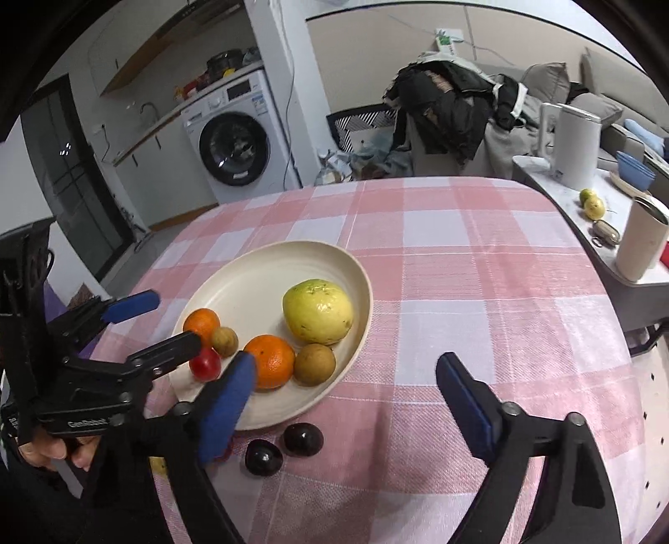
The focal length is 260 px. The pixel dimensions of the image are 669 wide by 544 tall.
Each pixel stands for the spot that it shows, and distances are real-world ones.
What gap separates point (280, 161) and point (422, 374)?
5.199ft

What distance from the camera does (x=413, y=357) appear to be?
0.193 meters

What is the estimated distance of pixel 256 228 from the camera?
40.5 cm

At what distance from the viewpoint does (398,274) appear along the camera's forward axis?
0.855 ft

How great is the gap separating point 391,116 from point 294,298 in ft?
6.078

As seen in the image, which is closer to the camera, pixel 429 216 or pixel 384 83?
pixel 429 216

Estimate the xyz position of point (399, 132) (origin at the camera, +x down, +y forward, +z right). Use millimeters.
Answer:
(-976, 1366, 334)

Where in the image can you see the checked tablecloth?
(460, 252)

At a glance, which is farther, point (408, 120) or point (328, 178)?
point (328, 178)

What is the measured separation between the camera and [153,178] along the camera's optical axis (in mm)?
1682

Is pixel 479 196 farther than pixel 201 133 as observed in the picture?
No

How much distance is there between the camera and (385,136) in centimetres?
163.5

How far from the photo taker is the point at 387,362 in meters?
0.195

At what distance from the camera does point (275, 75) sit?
1047 millimetres

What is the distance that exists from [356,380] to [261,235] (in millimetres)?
285

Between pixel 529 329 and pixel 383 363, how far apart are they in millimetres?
133

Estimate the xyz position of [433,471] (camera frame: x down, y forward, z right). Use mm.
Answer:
(119, 129, 57)

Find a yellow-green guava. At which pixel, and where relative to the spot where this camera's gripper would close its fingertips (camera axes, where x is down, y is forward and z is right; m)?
(317, 311), offset (-0.020, 0.056, -0.022)

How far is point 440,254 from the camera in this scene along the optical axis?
0.268m
